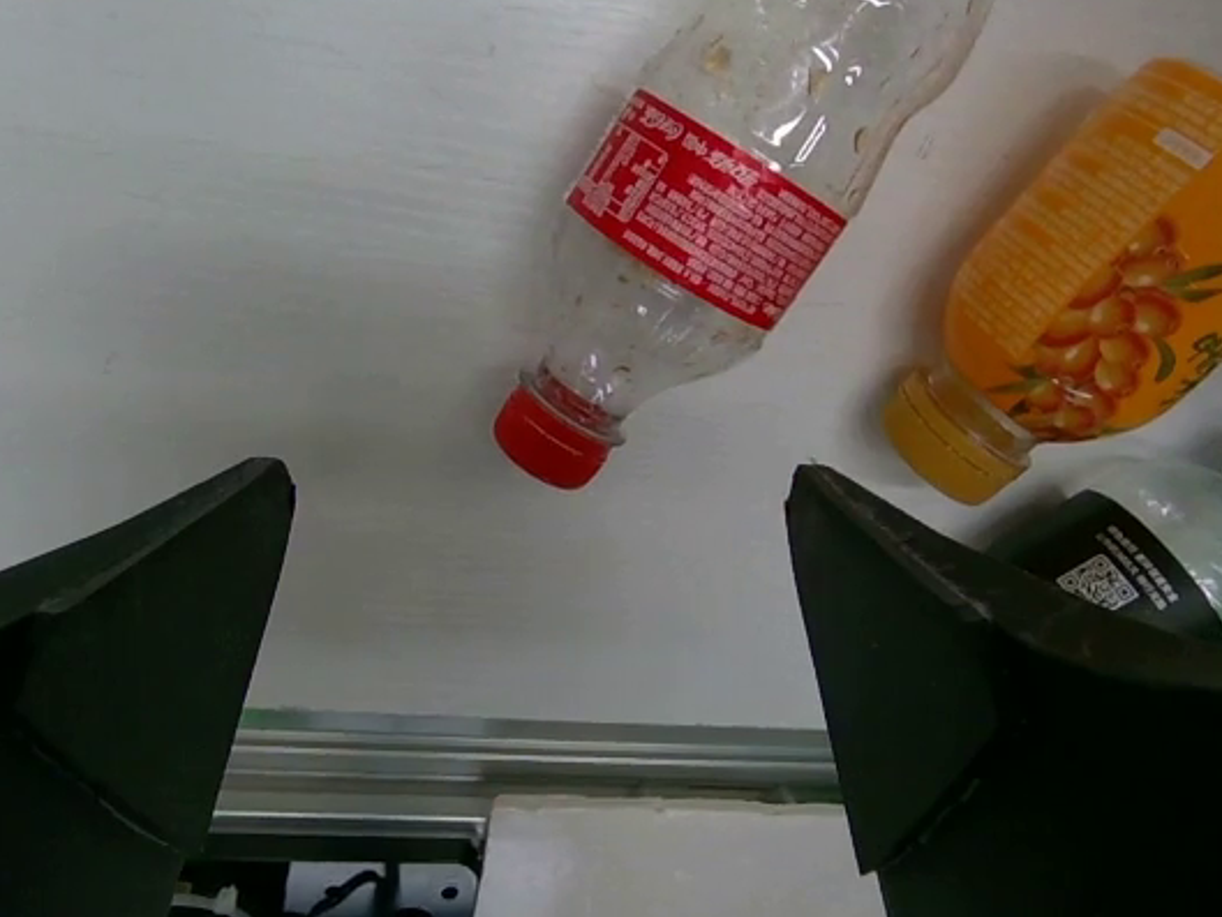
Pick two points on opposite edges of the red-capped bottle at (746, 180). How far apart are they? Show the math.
Actual size ≈ 5.5 cm
Edges: (631, 97), (832, 241)
Size in the image = √((832 - 631)² + (241 - 97)²) = 247 px
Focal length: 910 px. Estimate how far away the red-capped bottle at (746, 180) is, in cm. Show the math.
Distance = focal length × actual size / size in the image = 910 × 5.5 / 247 = 20.3 cm
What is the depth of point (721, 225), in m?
0.19
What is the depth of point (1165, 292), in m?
0.20
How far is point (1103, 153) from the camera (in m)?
0.21
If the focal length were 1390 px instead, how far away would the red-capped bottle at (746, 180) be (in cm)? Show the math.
Distance = focal length × actual size / size in the image = 1390 × 5.5 / 247 = 31.0 cm
